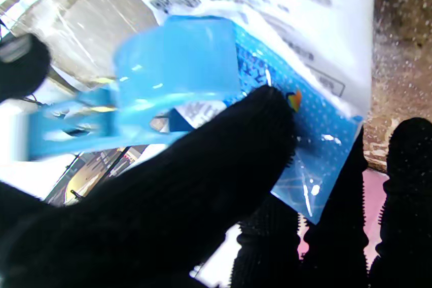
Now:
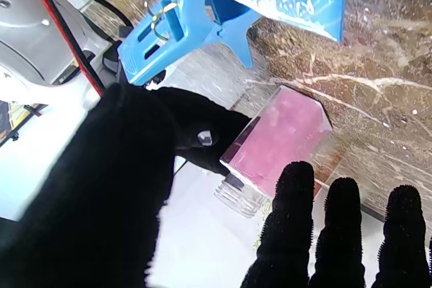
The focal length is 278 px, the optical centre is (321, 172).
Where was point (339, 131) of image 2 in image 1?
hidden
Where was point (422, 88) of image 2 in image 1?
out of view
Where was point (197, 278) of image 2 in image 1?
out of view
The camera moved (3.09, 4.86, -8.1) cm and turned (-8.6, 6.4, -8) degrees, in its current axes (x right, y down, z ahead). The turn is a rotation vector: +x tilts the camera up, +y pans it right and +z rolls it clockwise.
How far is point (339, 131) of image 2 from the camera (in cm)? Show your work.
Match in image 1: hidden, so can't triangulate
Depth by eye ≈ 31.3 cm
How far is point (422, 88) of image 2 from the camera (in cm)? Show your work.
Match in image 1: out of view, so can't triangulate
Depth by eye ≈ 16.9 cm
